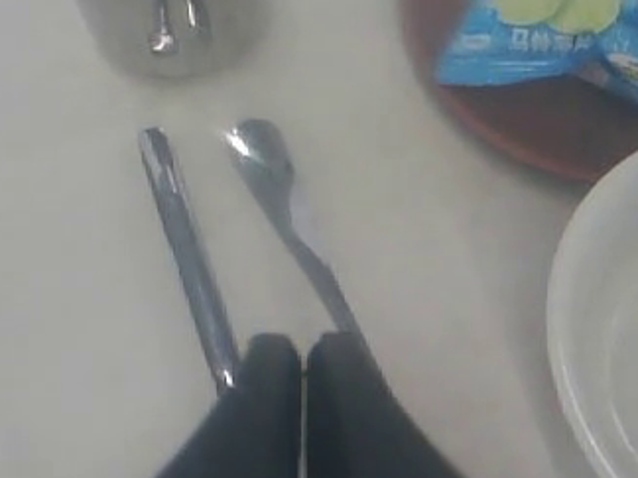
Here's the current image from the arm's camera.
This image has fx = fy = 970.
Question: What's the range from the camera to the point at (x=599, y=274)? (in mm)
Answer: 291 mm

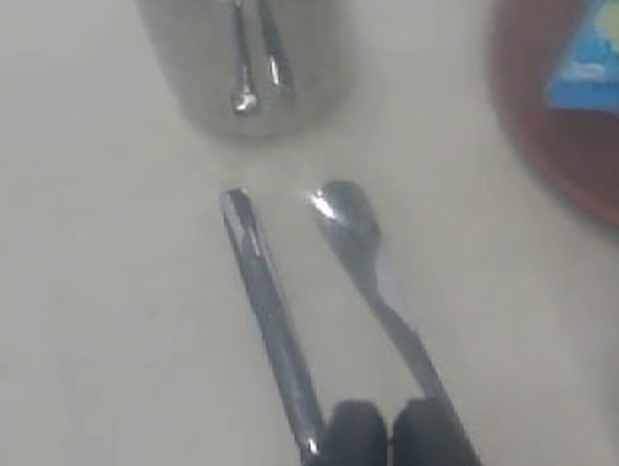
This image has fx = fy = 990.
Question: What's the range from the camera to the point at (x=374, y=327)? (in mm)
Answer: 320 mm

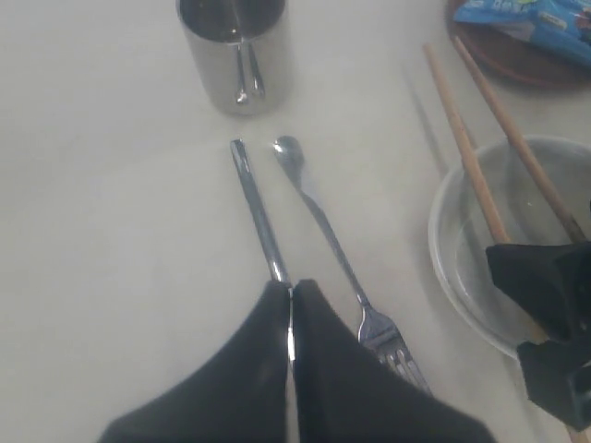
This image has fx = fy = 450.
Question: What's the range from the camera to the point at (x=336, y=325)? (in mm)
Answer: 91 mm

